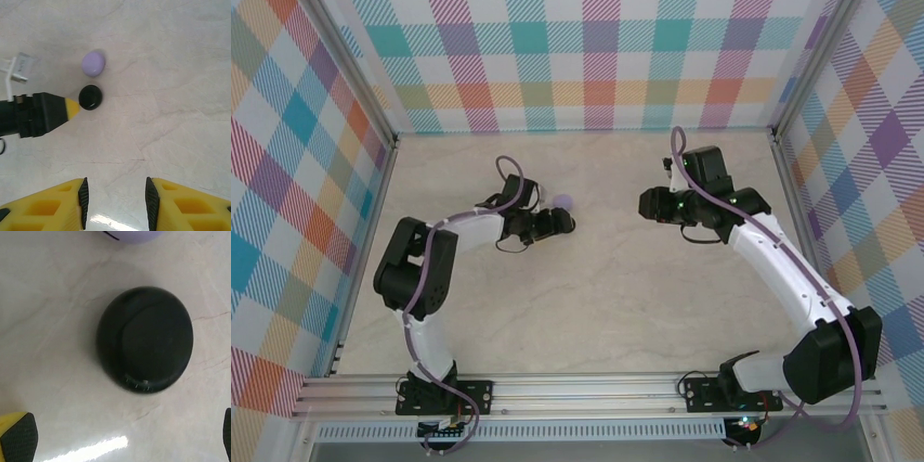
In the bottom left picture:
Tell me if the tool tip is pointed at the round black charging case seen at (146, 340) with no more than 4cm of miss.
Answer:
yes
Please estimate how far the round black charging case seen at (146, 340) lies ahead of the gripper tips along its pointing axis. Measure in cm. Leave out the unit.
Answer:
2.9
